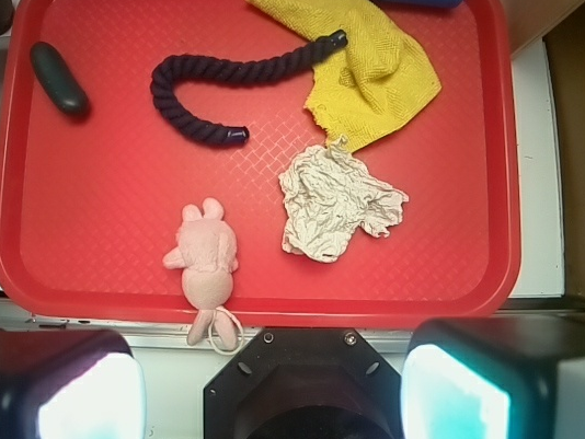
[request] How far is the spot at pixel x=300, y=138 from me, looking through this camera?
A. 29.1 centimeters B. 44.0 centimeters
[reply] A.
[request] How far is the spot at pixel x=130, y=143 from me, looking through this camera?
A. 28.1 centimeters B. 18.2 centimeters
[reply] A.
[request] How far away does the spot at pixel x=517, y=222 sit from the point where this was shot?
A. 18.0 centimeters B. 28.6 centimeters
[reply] B.
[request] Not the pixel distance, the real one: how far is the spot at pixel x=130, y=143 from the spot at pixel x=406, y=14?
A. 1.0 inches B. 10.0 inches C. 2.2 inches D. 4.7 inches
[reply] B.
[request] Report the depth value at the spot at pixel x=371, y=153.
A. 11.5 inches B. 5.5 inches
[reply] A.
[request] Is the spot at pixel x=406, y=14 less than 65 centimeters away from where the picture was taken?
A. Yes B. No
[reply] A.
